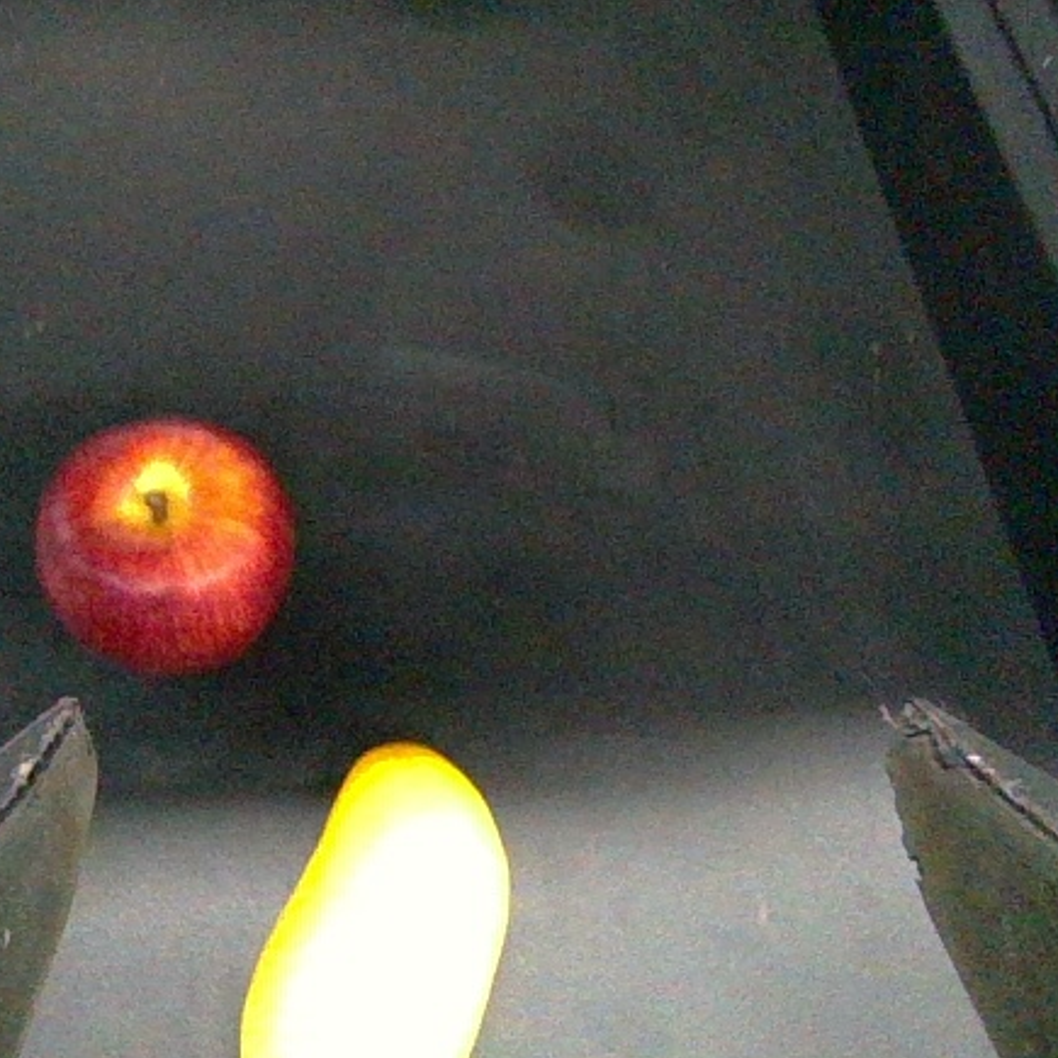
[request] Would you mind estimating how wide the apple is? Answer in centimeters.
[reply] Probably around 7.6 centimetres.
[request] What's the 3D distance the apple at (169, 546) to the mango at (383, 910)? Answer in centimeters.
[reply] Roughly 11.6 centimetres.
